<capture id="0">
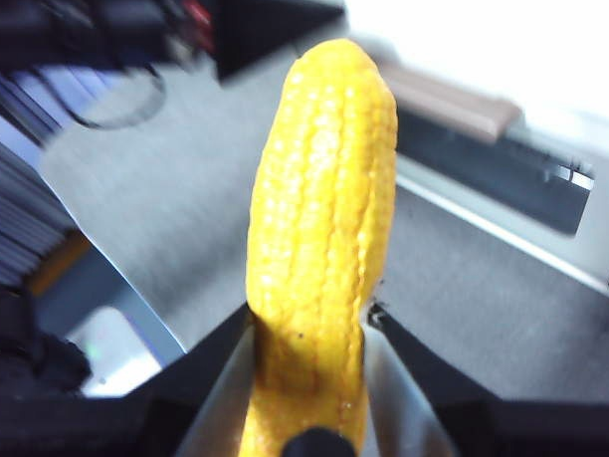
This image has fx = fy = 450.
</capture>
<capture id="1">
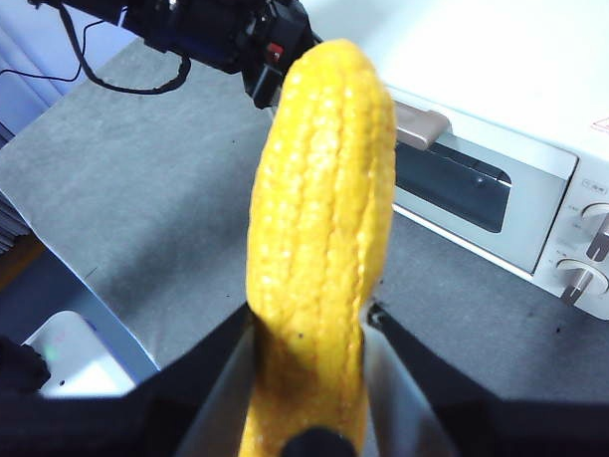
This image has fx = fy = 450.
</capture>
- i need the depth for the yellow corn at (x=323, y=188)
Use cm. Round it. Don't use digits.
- Eleven centimetres.
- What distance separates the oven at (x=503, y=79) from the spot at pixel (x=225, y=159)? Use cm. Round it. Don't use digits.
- Thirty-nine centimetres.
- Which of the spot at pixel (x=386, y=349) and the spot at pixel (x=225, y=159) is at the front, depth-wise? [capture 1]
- The spot at pixel (x=386, y=349).
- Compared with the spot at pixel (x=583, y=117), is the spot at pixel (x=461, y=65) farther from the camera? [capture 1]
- Yes.
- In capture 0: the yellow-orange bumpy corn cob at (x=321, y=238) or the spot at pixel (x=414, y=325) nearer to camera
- The yellow-orange bumpy corn cob at (x=321, y=238).
